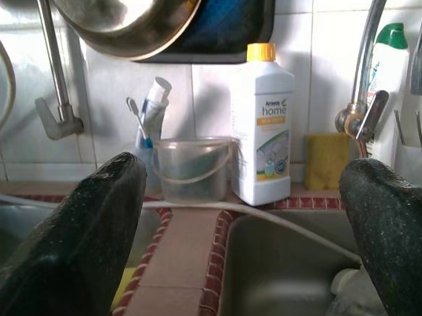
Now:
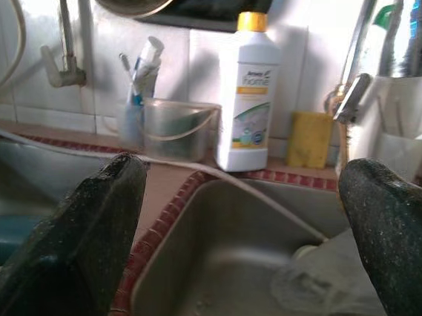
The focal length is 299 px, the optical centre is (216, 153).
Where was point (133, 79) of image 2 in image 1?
[142, 122]
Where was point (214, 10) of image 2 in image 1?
[220, 43]
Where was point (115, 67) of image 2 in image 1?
[114, 110]
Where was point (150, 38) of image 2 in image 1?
[157, 79]
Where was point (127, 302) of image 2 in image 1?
out of view
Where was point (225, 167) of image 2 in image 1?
[252, 201]
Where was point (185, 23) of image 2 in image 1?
[189, 59]
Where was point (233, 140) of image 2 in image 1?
[258, 173]
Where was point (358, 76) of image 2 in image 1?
[374, 94]
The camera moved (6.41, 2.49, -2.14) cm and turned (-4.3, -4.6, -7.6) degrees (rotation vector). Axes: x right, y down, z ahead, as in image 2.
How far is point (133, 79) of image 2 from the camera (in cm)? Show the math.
In image 1: (142, 122)
Lens distortion: small
Without the rotation = (142, 122) rotated by (4.3, 4.6, 7.6) degrees = (172, 92)
Parallax in x = 172 − 133 = 39 px
Pixels from centre = 172 − 216 = -44 px
Depth = (focal length × move right − pixels from centre × move ahead) / parallax = (299 × 6.41 − (-44) × (-2.14)) / 39 = (1916.59 − 94.16) / 39 = 1822.43 / 39 = 46.7 cm
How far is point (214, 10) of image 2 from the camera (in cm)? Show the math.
In image 1: (220, 43)
Lens distortion: small
Without the rotation = (220, 43) rotated by (4.3, 4.6, 7.6) degrees = (261, 19)
Parallax in x = 261 − 214 = 47 px
Pixels from centre = 261 − 216 = 45 px
Depth = (focal length × move right − pixels from centre × move ahead) / parallax = (299 × 6.41 − 45 × (-2.14)) / 47 = (1916.59 − (-96.3)) / 47 = 2012.89 / 47 = 42.8 cm
